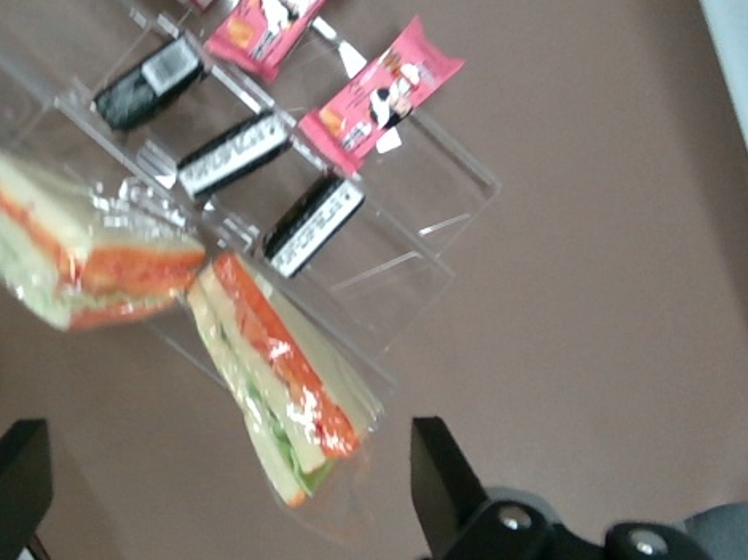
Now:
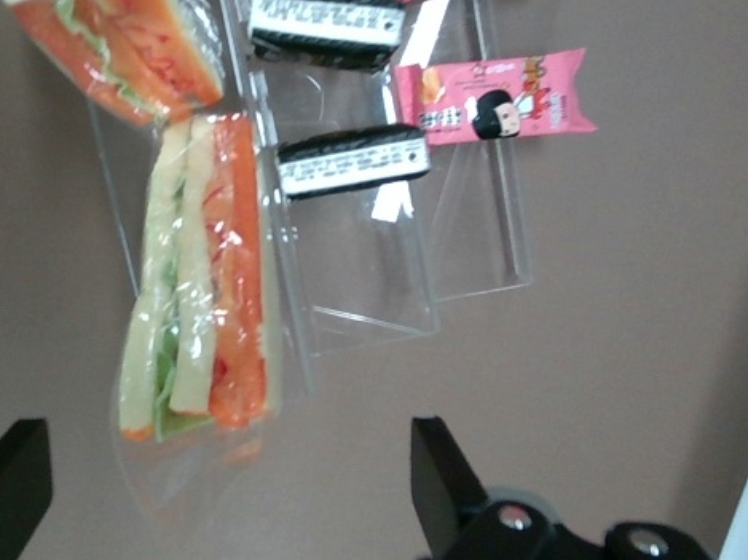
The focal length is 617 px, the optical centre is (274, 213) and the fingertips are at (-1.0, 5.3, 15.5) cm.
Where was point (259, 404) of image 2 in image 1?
[352, 434]
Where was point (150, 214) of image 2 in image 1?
[214, 357]
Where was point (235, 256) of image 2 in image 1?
[282, 357]
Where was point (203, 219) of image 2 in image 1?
[248, 343]
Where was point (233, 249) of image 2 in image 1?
[277, 349]
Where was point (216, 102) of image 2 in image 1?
[204, 257]
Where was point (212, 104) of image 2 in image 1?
[203, 260]
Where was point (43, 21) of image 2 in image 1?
[86, 318]
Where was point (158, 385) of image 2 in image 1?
[289, 463]
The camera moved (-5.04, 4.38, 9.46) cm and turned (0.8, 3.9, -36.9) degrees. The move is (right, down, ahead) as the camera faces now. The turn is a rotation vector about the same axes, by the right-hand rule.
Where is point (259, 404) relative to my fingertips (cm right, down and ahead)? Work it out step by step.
Same point in image 1: (352, 434)
Lens distortion: small
Corrected for the turn = (352, 434) rotated by (-0.8, -3.9, 36.9) degrees = (161, 433)
Shift in x = 161 - 259 = -98 px
Pixels from centre = 161 - 274 = -113 px
Depth = (focal length · move right - pixels from centre · move ahead) / shift = (617 · (-5.04) - (-113) · 9.46) / (-98) = (-3109.68 - (-1068.98)) / (-98) = -2040.7 / (-98) = 20.8 cm
Right of the camera = (x - centre x) · depth / focal length = (259 - 274) · 20.8 / 617 = -0.5 cm
Down from the camera = (y - centre y) · depth / focal length = (404 - 213) · 20.8 / 617 = 6.4 cm
From the fingertips = (right, down, depth) - fingertips = (-0.5, 6.4, 20.8) - (-1.0, 5.3, 15.5) = (0.5, 1.1, 5.3) cm
Would closing now pinch that exact spot? no
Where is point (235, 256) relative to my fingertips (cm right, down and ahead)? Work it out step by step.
Same point in image 1: (282, 357)
Lens distortion: small
Corrected for the turn = (282, 357) rotated by (-0.8, -3.9, 36.9) degrees = (151, 329)
Shift in x = 151 - 235 = -84 px
Pixels from centre = 151 - 274 = -123 px
Depth = (focal length · move right - pixels from centre · move ahead) / shift = (617 · (-5.04) - (-123) · 9.46) / (-84) = (-3109.68 - (-1163.58)) / (-84) = -1946.1 / (-84) = 23.2 cm
Right of the camera = (x - centre x) · depth / focal length = (235 - 274) · 23.2 / 617 = -1.5 cm
Down from the camera = (y - centre y) · depth / focal length = (256 - 213) · 23.2 / 617 = 1.6 cm
From the fingertips = (right, down, depth) - fingertips = (-1.5, 1.6, 23.2) - (-1.0, 5.3, 15.5) = (-0.5, -3.7, 7.7) cm
Would closing now pinch that exact spot? no
